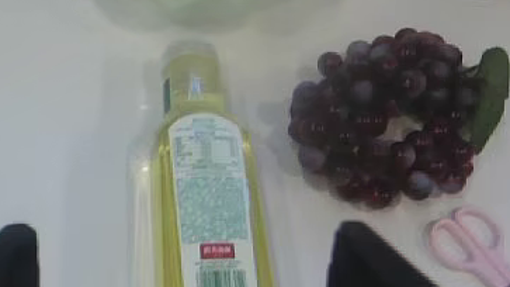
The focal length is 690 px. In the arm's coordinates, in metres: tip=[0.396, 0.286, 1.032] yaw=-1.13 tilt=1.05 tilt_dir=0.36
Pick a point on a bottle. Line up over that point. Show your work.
Bottle: at (211, 206)
Going straight down, the gripper lands: below the image
Offset right in the image ≈ 0.048 m
Offset up in the image ≈ 0.132 m
Image right, in the arm's axes = (cos(yaw), sin(yaw)) = (cos(-1.13), sin(-1.13)) = (0.427, -0.904)
Image up, in the arm's axes = (-sin(yaw), cos(yaw)) = (0.904, 0.427)
Move = offset right × image right + offset up × image up = 0.048 × (0.427, -0.904) + 0.132 × (0.904, 0.427) = (0.140, 0.013) m
New position = tip + move = (0.396, 0.286) + (0.140, 0.013) = (0.536, 0.299) m
Distance to move = √(0.140² + 0.013²) = 0.141 m
Lined up already (within 0.02 m)? 0.141 ≥ 0.02, so no
